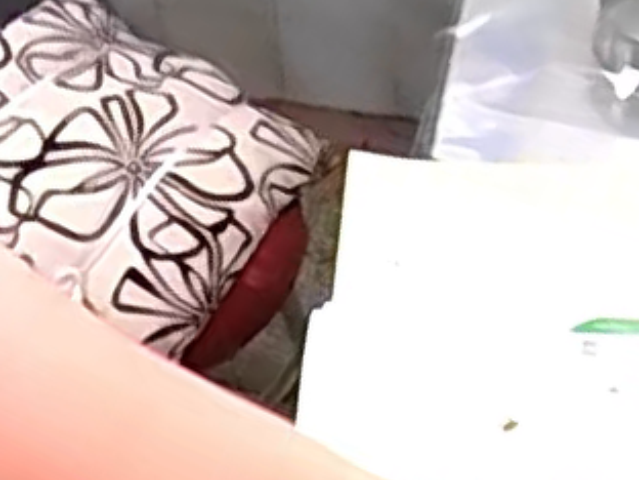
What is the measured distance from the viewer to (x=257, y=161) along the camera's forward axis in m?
1.201

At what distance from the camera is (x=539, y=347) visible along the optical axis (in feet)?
2.728

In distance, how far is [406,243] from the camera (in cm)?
94.0

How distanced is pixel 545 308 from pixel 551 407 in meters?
0.089

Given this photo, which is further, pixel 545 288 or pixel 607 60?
pixel 607 60

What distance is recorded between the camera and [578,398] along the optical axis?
80.1cm

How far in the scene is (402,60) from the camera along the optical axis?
179.1 cm

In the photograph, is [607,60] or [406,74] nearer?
[607,60]

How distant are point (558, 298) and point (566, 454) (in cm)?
13.0

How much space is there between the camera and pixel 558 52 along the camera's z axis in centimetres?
106.2

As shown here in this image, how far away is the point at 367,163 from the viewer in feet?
3.266

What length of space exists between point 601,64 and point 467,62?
0.409 feet

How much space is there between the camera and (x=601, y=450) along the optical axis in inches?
30.57

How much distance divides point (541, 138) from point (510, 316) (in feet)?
0.739

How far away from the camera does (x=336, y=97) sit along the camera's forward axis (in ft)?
6.342

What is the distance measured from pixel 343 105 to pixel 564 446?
3.957ft

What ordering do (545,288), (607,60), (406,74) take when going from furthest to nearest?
(406,74), (607,60), (545,288)

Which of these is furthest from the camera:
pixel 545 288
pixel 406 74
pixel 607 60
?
pixel 406 74

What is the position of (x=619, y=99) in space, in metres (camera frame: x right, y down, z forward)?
(0.261, -0.122, 1.035)

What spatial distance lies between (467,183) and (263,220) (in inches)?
9.97

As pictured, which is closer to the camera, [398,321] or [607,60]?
[398,321]

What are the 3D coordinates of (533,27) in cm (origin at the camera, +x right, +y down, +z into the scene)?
(19.6, -19.4, 110.1)

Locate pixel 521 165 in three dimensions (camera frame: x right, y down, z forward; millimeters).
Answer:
(168, -62, 995)
